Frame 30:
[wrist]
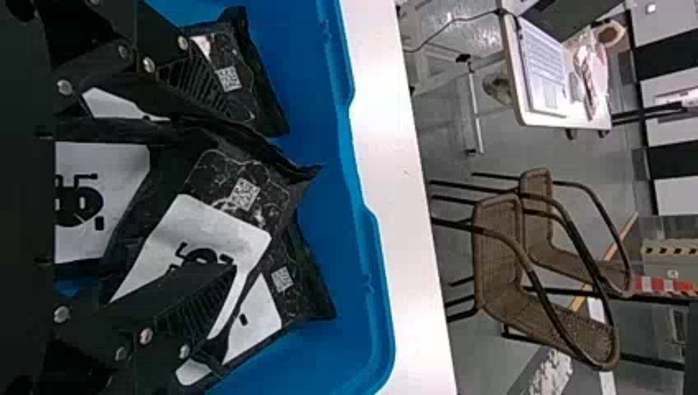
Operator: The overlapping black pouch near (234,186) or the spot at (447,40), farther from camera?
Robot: The spot at (447,40)
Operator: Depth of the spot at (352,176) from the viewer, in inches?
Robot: 10.1 inches
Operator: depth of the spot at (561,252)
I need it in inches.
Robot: 63.9 inches
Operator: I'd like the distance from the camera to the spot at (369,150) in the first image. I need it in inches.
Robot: 14.8 inches
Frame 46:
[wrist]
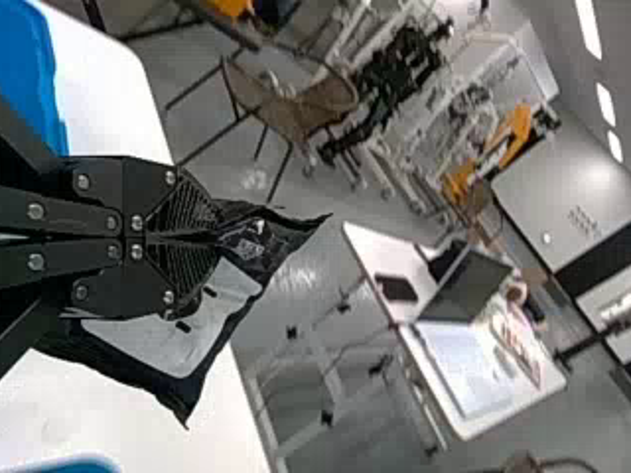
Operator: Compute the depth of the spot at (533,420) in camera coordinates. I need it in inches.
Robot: 125.3 inches
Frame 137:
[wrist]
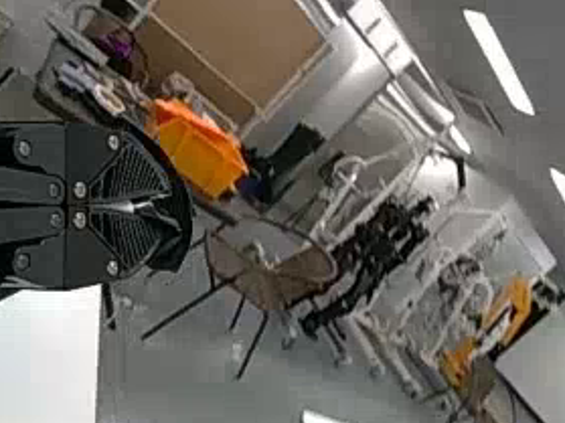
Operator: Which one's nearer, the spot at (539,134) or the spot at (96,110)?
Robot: The spot at (96,110)
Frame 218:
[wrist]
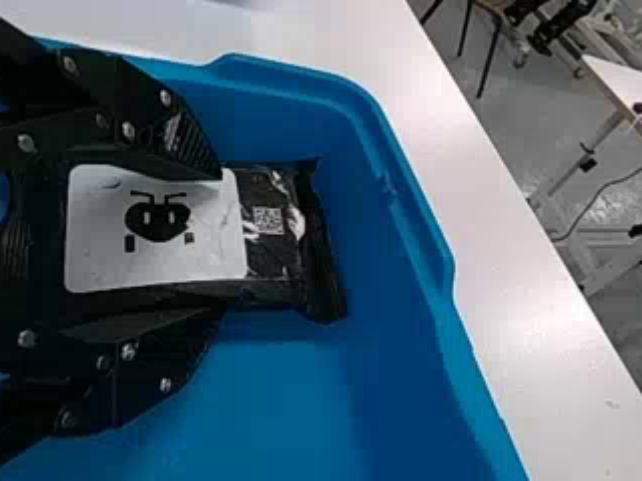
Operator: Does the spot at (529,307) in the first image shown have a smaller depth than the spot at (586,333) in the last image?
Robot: Nope
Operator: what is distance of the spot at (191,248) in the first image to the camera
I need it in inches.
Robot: 7.3 inches
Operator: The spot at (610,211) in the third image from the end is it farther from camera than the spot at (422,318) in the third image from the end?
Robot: Yep
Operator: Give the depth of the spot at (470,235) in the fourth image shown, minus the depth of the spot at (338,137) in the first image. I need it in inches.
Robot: 2.0 inches
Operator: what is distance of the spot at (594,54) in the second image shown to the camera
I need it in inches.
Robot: 196.6 inches
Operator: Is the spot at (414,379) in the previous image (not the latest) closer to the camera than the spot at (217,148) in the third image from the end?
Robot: Nope
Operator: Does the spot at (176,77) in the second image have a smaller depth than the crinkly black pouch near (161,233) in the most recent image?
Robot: Nope
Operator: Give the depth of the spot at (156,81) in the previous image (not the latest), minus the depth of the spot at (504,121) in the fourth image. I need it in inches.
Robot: 52.5 inches
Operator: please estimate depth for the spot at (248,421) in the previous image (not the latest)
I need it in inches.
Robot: 80.5 inches
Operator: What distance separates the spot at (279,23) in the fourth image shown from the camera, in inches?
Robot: 15.3 inches
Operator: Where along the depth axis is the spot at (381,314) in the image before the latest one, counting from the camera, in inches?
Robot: 199.1 inches
